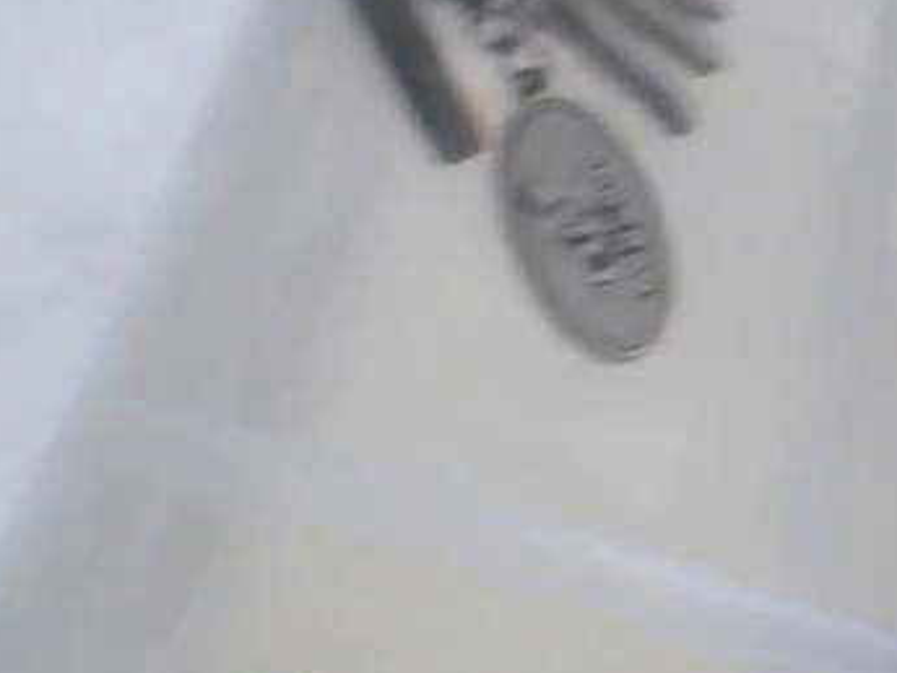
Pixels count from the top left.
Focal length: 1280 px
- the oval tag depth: 35.1 cm
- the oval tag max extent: 7.6 cm
